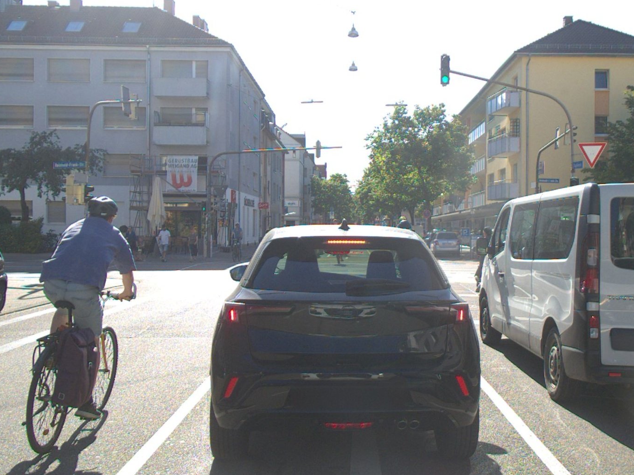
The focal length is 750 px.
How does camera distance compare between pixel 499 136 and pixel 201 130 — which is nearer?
pixel 201 130

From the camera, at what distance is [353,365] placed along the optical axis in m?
4.51

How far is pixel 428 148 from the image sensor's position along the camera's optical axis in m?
51.9

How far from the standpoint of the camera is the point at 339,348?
4.53m

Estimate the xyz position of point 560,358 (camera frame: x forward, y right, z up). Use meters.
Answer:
(6.91, 2.28, -1.09)

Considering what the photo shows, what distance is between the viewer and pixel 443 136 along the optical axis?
52495mm

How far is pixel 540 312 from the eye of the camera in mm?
7473

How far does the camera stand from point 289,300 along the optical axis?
463cm

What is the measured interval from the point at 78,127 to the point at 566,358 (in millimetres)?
45178

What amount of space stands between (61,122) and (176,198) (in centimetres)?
852

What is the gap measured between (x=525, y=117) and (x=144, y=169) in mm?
24085

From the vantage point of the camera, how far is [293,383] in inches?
178

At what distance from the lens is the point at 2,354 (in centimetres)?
952

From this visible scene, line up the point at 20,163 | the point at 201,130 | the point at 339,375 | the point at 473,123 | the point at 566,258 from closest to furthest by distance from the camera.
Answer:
the point at 339,375 → the point at 566,258 → the point at 20,163 → the point at 201,130 → the point at 473,123

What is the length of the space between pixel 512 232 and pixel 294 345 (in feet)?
16.6

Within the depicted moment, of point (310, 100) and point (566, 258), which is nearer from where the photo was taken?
point (566, 258)

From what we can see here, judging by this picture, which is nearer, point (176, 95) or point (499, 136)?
point (176, 95)

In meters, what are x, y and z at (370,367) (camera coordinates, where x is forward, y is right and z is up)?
(4.49, 0.32, -0.74)

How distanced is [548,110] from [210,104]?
837 inches

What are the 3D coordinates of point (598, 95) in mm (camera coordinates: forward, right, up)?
(46149, 17790, 8563)

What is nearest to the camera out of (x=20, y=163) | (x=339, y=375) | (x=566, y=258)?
(x=339, y=375)

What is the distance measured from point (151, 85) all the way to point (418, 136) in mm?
20660

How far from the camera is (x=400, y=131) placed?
180 ft
